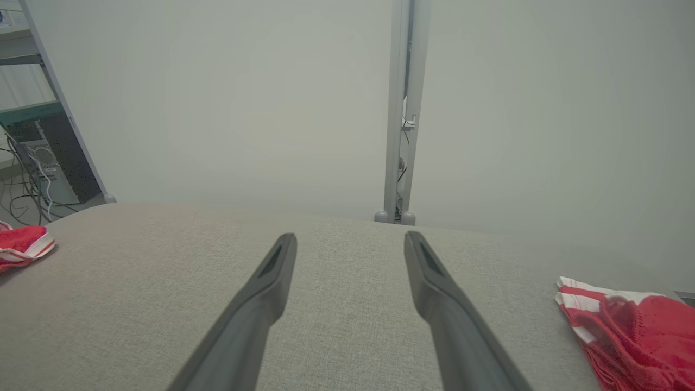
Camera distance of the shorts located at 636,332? 21.8 cm
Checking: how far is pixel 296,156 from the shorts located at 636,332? 70.6 cm
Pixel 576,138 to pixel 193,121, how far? 96.3 cm
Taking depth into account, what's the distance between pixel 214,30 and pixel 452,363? 81.3 cm
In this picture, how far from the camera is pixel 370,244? 40.3 cm
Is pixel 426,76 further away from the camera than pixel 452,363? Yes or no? yes
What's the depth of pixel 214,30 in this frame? 62.5 cm
